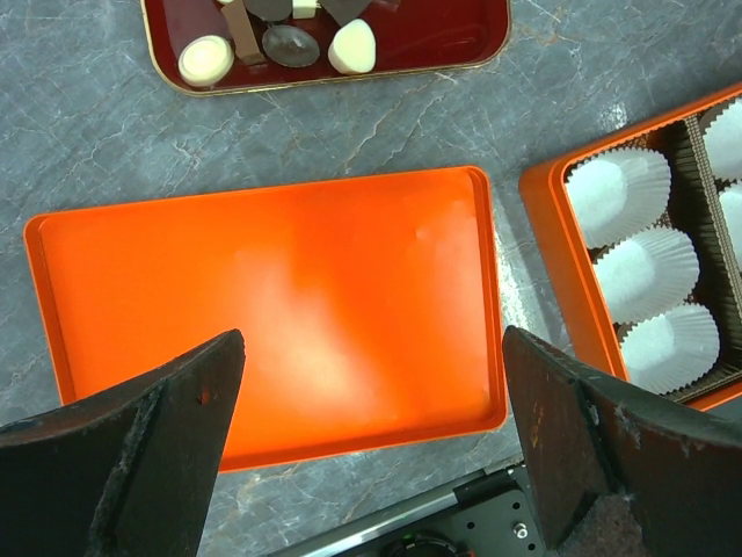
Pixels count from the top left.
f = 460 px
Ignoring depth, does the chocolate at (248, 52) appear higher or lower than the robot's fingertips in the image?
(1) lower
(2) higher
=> 2
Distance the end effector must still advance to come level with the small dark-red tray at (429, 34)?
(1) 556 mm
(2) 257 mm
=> 2
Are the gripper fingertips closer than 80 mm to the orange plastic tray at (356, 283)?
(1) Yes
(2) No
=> 2
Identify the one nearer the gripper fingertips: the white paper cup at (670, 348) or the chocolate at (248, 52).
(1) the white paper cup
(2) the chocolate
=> 2
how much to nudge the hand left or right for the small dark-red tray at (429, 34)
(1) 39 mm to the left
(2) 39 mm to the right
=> 2
